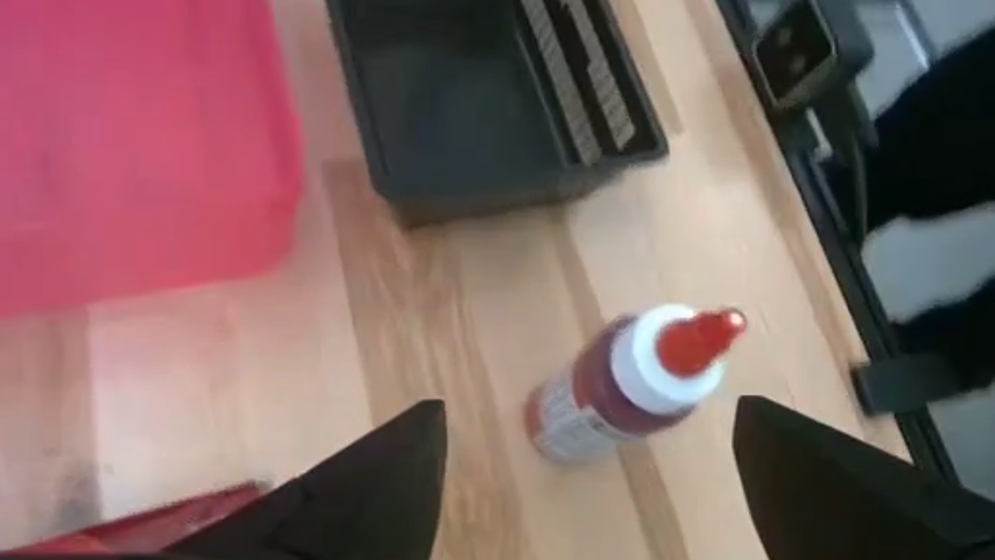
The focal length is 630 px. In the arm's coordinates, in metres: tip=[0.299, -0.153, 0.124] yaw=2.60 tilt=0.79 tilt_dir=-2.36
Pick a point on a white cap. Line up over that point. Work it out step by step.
White cap: at (661, 390)
Where the gripper would land: (481, 512)
Error right in the image ≈ 0.031 m
Error up in the image ≈ 0.021 m
Image right, in the arm's axes = (cos(yaw), sin(yaw)) = (cos(2.60), sin(2.60)) = (-0.857, 0.516)
Image up, in the arm's axes = (-sin(yaw), cos(yaw)) = (-0.516, -0.857)
Move = error right × image right + error up × image up = 0.031 × (-0.857, 0.516) + 0.021 × (-0.516, -0.857) = (-0.037, -0.002) m
Goal = tip + move = (0.299, -0.153) + (-0.037, -0.002) = (0.262, -0.155) m
Distance to move = √((-0.037)² + (-0.002)²) = 0.037 m
Lined up to begin with (within 0.02 m)? 0.037 ≥ 0.02, so no
